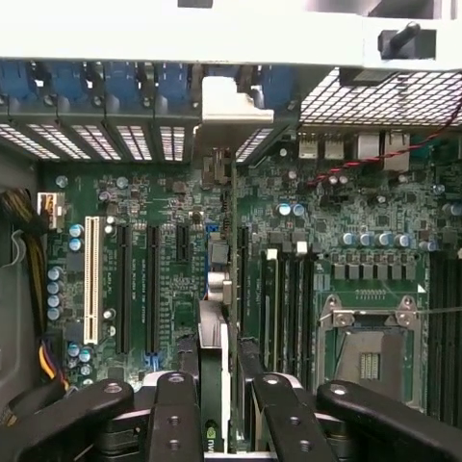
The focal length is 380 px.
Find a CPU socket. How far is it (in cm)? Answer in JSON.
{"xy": [366, 356], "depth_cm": 27.1}
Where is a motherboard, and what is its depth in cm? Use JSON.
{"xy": [172, 289], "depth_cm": 26.7}
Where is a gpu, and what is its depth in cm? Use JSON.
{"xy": [216, 356], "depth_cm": 13.6}
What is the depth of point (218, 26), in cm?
11.7
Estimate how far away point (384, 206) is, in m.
0.272
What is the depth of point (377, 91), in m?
0.176
